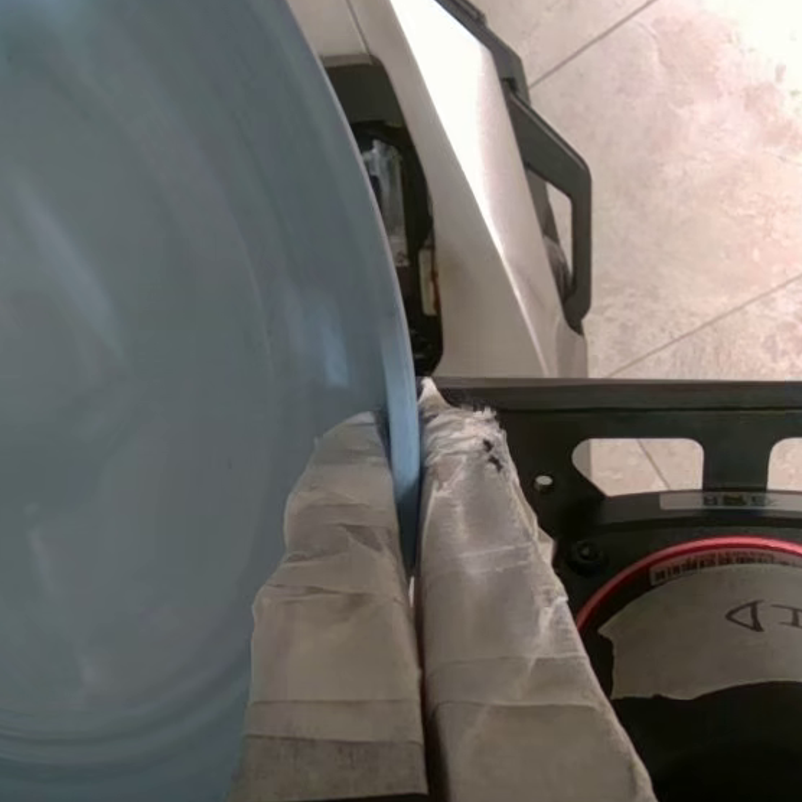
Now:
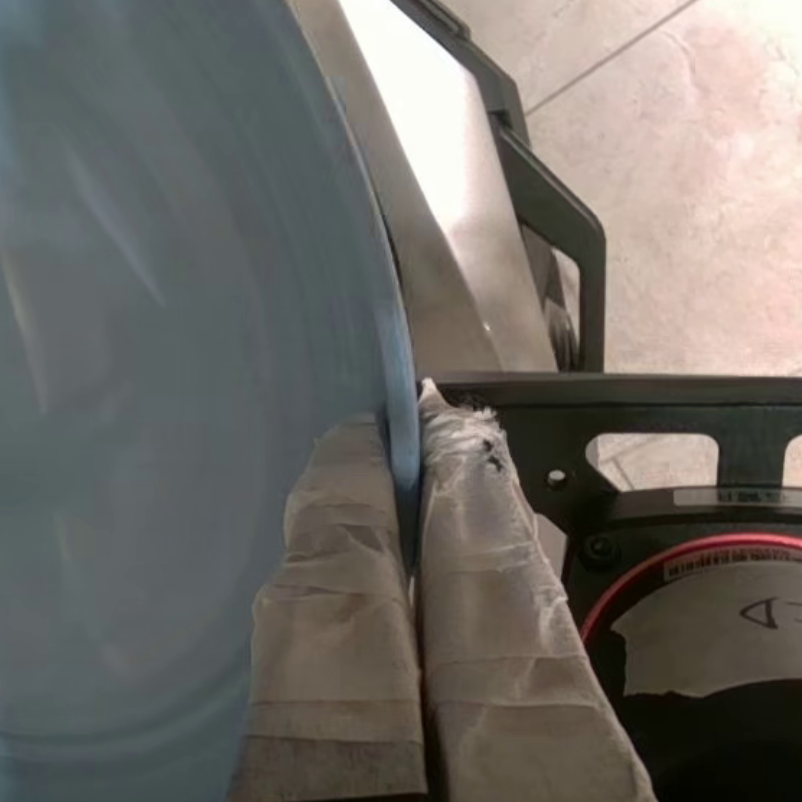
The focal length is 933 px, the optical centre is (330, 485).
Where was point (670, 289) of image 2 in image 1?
[644, 233]
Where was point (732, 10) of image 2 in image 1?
[690, 3]
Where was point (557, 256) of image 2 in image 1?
[552, 194]
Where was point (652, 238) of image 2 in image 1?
[629, 191]
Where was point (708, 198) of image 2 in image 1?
[674, 156]
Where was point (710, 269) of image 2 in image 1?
[677, 215]
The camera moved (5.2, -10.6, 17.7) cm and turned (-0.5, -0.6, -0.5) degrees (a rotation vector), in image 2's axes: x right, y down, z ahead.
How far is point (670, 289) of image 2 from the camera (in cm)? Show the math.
Same point in image 1: (644, 233)
Lens distortion: small
Without the rotation = (644, 233) rotated by (0.5, 0.6, 0.5) degrees = (658, 226)
Disparity in y = 226 - 289 = -63 px
Pixels from centre = 226 - 485 = -259 px
Depth = (focal length * move down - pixels from centre * move ahead) / disparity = (933 * (-10.6) - (-259) * 17.7) / (-63) = (-9889.8 - (-4584.3)) / (-63) = -5305.5 / (-63) = 84.2 cm
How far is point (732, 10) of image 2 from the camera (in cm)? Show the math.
Same point in image 1: (690, 3)
Lens distortion: small
Without the rotation = (690, 3) rotated by (0.5, 0.6, 0.5) degrees = (707, -6)
Disparity in x = 707 - 732 = -25 px
Pixels from centre = 707 - 330 = 377 px
Depth = (focal length * move right - pixels from centre * move ahead) / disparity = (933 * 5.2 - 377 * 17.7) / (-25) = (4851.6 - 6672.9) / (-25) = -1821.3 / (-25) = 72.9 cm
